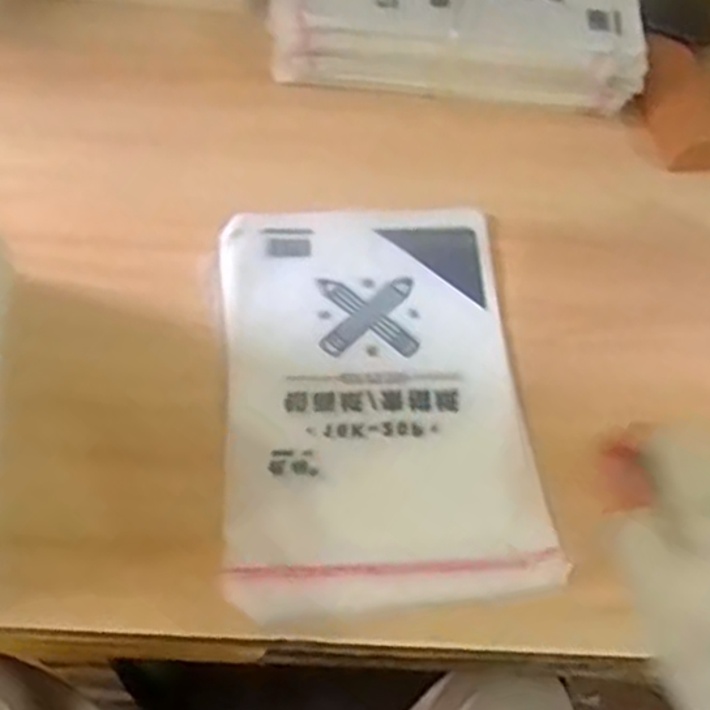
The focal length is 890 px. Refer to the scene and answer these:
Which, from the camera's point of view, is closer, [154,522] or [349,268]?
[154,522]

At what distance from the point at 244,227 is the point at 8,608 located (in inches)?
12.90

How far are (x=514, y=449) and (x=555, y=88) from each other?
12.86 inches

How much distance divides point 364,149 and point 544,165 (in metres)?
0.16

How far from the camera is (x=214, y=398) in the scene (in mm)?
632

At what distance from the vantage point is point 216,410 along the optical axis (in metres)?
0.63

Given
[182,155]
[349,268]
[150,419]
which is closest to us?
[150,419]

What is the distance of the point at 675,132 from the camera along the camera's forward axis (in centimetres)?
76.9

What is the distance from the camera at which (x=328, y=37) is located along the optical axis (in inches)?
30.34

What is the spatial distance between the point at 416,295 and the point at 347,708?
2.217 ft

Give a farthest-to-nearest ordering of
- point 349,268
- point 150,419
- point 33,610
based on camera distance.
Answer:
point 349,268, point 150,419, point 33,610

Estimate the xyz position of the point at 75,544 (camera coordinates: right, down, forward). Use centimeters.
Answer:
(-18.1, 12.3, 58.2)

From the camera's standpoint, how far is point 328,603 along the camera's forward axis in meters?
0.55

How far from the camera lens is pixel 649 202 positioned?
2.471 feet

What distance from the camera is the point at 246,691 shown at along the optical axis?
116.4 centimetres

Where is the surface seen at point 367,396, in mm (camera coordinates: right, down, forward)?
(9, 29, 636)

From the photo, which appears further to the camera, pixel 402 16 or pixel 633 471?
pixel 402 16

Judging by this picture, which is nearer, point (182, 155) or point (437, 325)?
point (437, 325)

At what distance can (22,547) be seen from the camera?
0.57 metres

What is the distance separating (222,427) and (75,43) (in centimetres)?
43.6

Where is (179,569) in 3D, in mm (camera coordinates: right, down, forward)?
(-113, 138, 577)

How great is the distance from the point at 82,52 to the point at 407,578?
0.57 m

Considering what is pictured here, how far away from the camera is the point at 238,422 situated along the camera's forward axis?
0.62 m
